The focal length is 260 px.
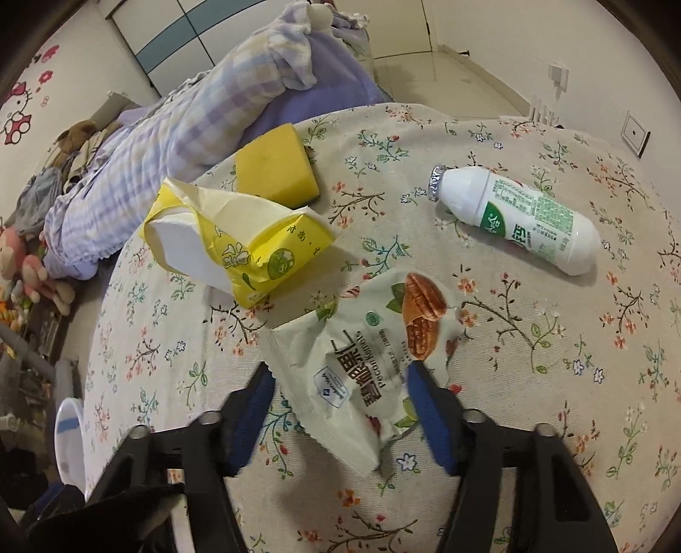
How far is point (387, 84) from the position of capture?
1.078 metres

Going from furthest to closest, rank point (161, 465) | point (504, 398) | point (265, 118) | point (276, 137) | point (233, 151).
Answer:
1. point (233, 151)
2. point (265, 118)
3. point (276, 137)
4. point (504, 398)
5. point (161, 465)

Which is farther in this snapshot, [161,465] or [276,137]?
[276,137]

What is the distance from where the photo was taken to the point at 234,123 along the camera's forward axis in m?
0.240

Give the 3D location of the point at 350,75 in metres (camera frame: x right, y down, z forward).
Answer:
(0.009, -0.275, 0.234)

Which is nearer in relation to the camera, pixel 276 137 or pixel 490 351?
pixel 490 351

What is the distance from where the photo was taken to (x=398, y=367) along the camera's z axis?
11.2cm

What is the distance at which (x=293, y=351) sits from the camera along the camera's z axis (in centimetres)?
10.8

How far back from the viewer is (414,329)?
0.390ft

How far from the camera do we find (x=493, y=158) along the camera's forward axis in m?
0.172

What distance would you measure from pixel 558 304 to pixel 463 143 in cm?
15.5

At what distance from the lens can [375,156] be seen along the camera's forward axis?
0.627ft

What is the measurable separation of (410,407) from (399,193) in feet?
0.459

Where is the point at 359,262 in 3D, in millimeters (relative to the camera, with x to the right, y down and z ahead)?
(10, -23, 158)

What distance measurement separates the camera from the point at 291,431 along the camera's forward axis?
0.404 feet

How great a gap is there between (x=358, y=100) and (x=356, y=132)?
0.104m

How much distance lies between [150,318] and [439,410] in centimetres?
24.0

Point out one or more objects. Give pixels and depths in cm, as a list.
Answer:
- torn white pecan snack wrapper (366, 361): 10.8 cm
- floral-clothed worktop (532, 383): 10.3 cm
